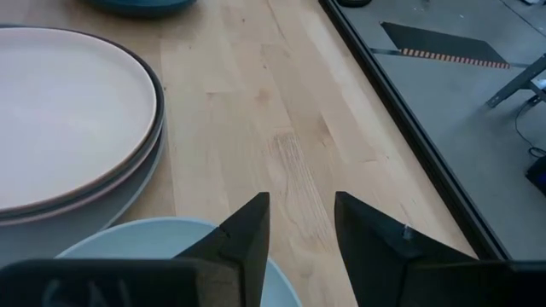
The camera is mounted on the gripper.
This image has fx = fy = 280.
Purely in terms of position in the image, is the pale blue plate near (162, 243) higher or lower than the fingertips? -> lower
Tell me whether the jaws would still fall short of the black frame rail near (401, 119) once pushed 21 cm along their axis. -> yes
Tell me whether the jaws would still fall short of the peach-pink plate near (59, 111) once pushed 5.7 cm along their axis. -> yes
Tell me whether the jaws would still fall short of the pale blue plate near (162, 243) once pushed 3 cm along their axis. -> yes
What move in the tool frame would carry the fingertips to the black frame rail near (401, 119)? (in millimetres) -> right: 163 mm / down: 32 mm / forward: 274 mm
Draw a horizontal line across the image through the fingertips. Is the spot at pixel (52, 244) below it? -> yes
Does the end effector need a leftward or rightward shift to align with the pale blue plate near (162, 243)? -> left
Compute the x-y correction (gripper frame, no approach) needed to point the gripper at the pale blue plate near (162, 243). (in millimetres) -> left: 93 mm / down: 77 mm
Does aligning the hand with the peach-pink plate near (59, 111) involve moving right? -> no
